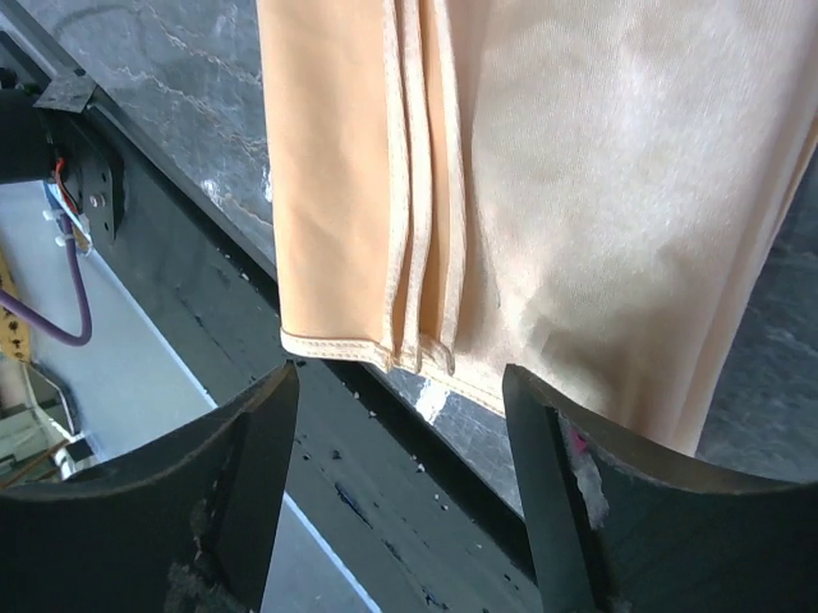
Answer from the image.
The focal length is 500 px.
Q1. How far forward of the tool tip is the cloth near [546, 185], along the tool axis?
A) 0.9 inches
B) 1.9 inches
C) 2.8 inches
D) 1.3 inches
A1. D)

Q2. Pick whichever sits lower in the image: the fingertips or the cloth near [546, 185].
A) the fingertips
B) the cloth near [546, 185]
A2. A)

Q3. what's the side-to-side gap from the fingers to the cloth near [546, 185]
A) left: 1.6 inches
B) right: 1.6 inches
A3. B)

